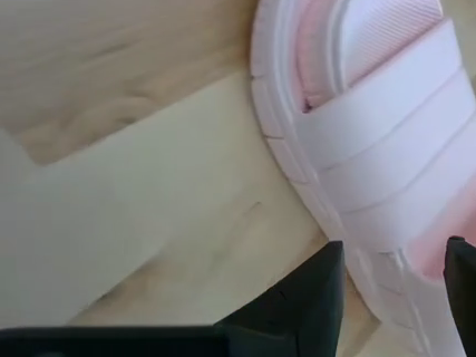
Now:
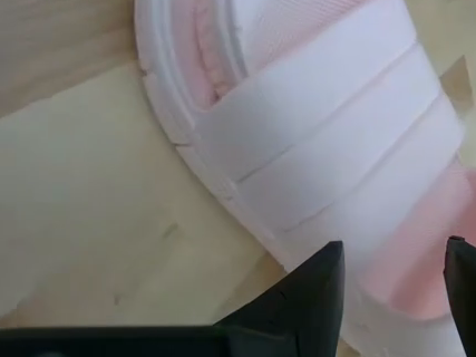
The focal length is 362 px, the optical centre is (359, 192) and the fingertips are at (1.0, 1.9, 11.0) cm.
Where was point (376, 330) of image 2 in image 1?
[411, 296]
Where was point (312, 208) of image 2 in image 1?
[376, 197]
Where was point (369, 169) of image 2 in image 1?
[420, 169]
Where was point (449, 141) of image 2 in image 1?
out of view
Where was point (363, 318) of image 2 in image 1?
[402, 287]
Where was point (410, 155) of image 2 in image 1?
[450, 160]
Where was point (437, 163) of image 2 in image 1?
[469, 167]
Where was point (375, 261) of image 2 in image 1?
[416, 243]
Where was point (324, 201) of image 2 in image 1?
[386, 192]
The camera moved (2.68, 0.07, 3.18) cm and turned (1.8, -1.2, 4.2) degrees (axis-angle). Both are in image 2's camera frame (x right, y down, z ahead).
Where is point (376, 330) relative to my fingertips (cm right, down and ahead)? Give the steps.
Same point in image 1: (411, 296)
Lens distortion: small
Corrected for the turn = (411, 296) rotated by (-1.8, 1.2, -4.2) degrees = (427, 304)
Parallax in x = 427 - 376 = 51 px
Pixels from centre = 427 - 359 = 68 px
Depth = (focal length * move right - pixels from centre * move ahead) / parallax = (362 * 2.68 - 68 * 3.18) / 51 = (970.16 - 216.24) / 51 = 753.92 / 51 = 14.8 cm
Right of the camera = (x - centre x) * depth / focal length = (376 - 359) * 14.8 / 362 = 0.7 cm
Down from the camera = (y - centre y) * depth / focal length = (330 - 192) * 14.8 / 362 = 5.6 cm
From the fingertips = (right, down, depth) - fingertips = (0.7, 5.6, 14.8) - (1.0, 1.9, 11.0) = (-0.3, 3.7, 3.8) cm
Is that point where the fingertips would close? no
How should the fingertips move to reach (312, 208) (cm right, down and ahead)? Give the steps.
Same point in image 1: (376, 197)
Lens distortion: small
Corrected for the turn = (376, 197) rotated by (-1.8, 1.2, -4.2) degrees = (384, 207)
Parallax in x = 384 - 312 = 72 px
Pixels from centre = 384 - 359 = 25 px
Depth = (focal length * move right - pixels from centre * move ahead) / parallax = (362 * 2.68 - 25 * 3.18) / 72 = (970.16 - 79.5) / 72 = 890.66 / 72 = 12.4 cm
Right of the camera = (x - centre x) * depth / focal length = (312 - 359) * 12.4 / 362 = -1.6 cm
Down from the camera = (y - centre y) * depth / focal length = (208 - 192) * 12.4 / 362 = 0.5 cm
From the fingertips = (right, down, depth) - fingertips = (-1.6, 0.5, 12.4) - (1.0, 1.9, 11.0) = (-2.6, -1.4, 1.4) cm
Is that point where the fingertips would close? no
